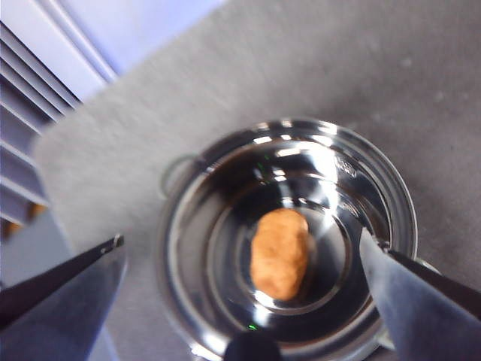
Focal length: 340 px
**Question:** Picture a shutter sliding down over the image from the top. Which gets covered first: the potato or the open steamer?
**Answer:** The open steamer

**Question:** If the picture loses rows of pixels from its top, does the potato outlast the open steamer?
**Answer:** Yes

